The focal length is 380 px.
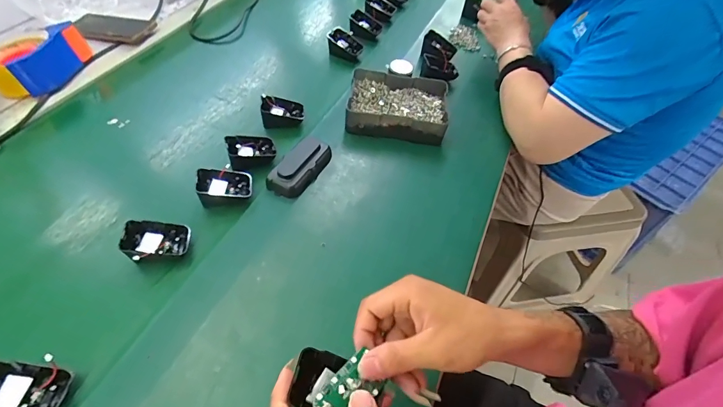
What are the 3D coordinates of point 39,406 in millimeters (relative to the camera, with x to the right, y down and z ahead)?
(-293, 185, 345)

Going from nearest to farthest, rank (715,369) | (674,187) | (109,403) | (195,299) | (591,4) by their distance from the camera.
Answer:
(715,369) < (109,403) < (195,299) < (591,4) < (674,187)

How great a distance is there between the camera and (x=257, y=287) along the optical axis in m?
0.44

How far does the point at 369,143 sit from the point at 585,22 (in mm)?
393

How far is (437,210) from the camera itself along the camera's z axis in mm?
533

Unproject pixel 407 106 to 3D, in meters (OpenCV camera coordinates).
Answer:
(0.077, -0.162, 0.631)

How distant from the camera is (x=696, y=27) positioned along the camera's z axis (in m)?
0.47

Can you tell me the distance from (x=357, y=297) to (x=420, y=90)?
37.7cm

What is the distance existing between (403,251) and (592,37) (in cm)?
41.0

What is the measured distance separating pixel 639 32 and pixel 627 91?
7.4 centimetres

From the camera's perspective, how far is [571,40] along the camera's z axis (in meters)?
0.63

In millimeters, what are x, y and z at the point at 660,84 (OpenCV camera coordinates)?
(387, -154, 490)

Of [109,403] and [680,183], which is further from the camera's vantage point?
[680,183]

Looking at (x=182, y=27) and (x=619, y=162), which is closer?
(x=619, y=162)

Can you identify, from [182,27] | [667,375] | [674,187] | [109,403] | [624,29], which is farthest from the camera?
[674,187]

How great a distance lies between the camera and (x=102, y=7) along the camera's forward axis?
2.652 ft

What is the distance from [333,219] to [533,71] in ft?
1.36

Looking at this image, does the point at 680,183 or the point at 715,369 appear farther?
the point at 680,183

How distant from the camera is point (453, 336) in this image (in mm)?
282

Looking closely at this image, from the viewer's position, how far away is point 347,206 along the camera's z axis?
0.53m

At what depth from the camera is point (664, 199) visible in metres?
1.10

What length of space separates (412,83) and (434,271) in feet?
1.10

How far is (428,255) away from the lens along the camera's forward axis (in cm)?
50.4
